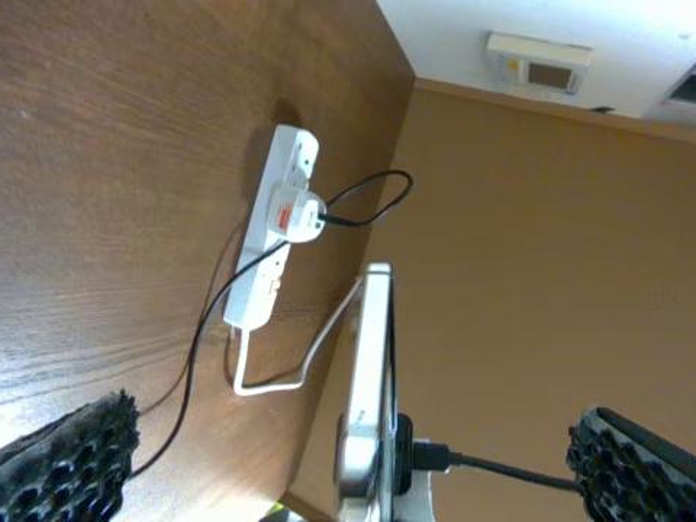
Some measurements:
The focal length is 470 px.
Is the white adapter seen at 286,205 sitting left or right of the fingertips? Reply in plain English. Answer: Left for the white adapter seen at 286,205.
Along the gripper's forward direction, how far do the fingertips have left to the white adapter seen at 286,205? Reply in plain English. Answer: 34.0cm ahead.
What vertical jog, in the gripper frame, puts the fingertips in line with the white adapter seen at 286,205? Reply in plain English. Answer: Move the gripper 7.1cm down.
